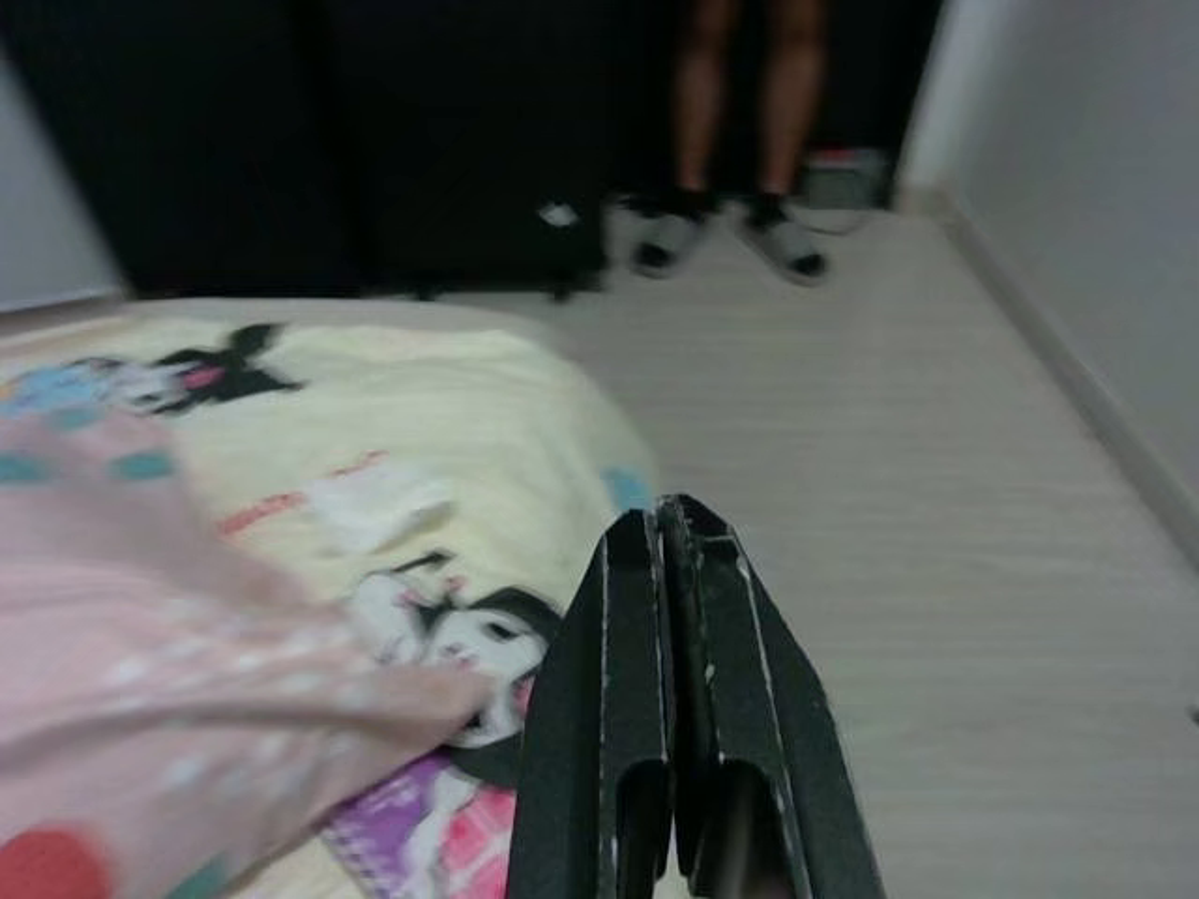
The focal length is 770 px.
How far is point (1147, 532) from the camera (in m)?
1.065
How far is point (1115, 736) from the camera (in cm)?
86.6
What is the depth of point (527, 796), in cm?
6.9
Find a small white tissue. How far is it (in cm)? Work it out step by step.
Position in the image: (368, 506)
Opposite edges: (321, 523), (448, 480)
Apparent span = √((448 - 321)² + (523 - 480)²) = 134 px
Actual span ≈ 9.3 cm
Distance from the camera = focal length · actual span / apparent span = 770 · 9.3 / 134 = 53.4 cm
